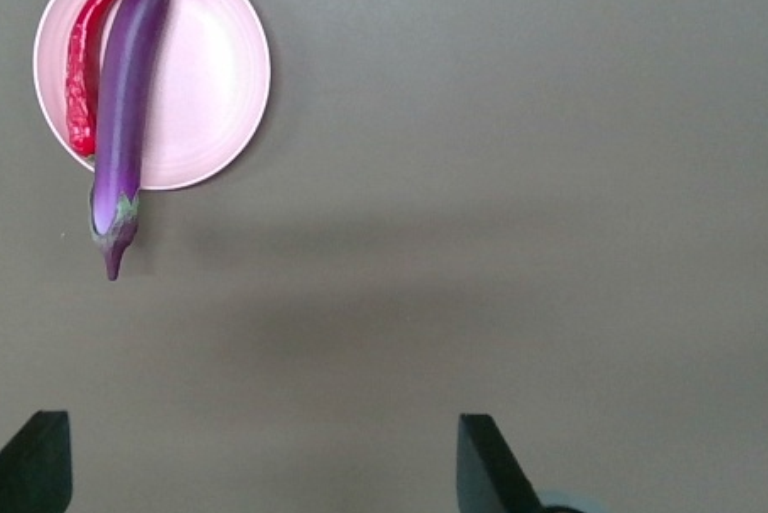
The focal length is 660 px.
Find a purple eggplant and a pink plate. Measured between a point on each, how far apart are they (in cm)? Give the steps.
Purple eggplant: at (136, 33), depth ≈ 51.5 cm
Pink plate: at (210, 80), depth ≈ 55.3 cm
Gap across the image ≈ 6.2 cm
Depth gap = 55.3 - 51.5 = 3.8 cm
Total distance = √(gap across the image² + depth gap²) = √(6.2² + 3.8²) = 7.3 cm
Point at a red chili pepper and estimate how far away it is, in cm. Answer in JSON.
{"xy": [83, 53], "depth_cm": 53.9}
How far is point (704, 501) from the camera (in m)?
0.587
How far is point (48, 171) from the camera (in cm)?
58.0
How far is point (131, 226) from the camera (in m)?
0.528
